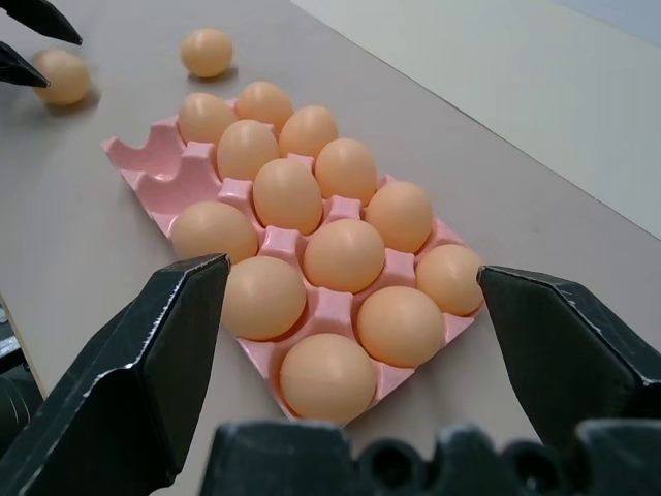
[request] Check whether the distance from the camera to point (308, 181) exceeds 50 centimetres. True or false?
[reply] False
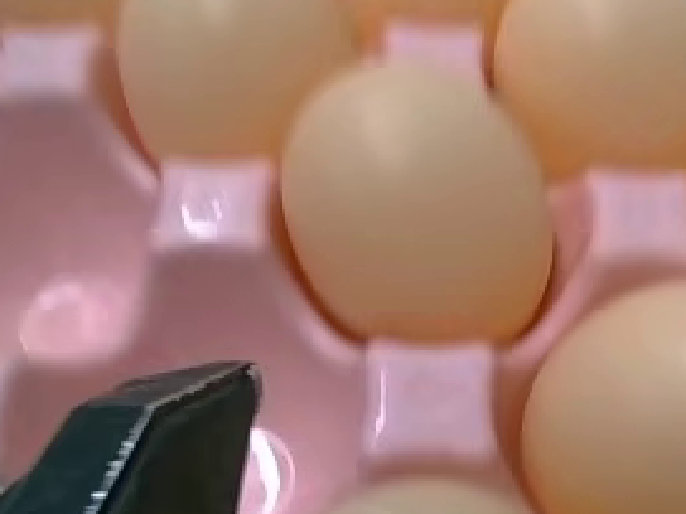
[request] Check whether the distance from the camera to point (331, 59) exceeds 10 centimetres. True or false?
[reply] True
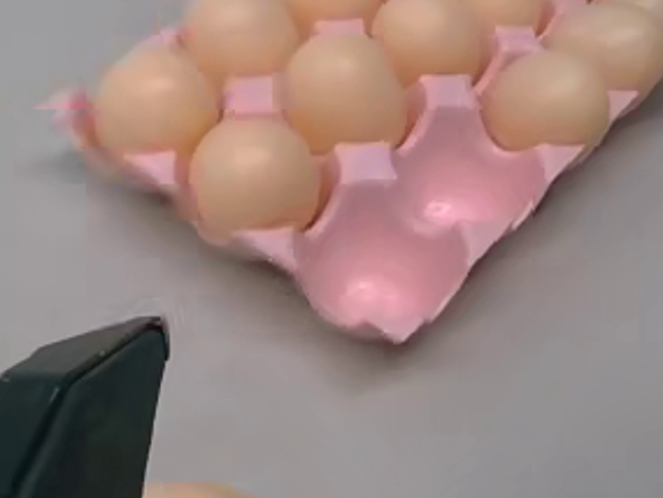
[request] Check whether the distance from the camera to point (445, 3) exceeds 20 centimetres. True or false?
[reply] True
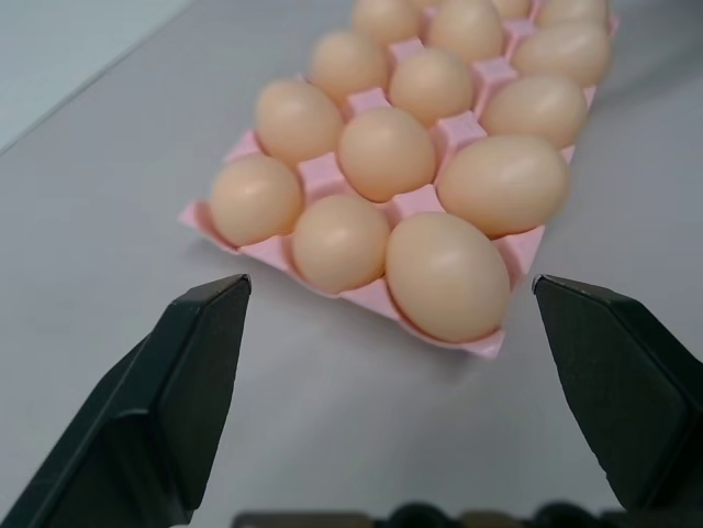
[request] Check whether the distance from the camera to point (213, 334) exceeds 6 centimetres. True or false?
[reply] True
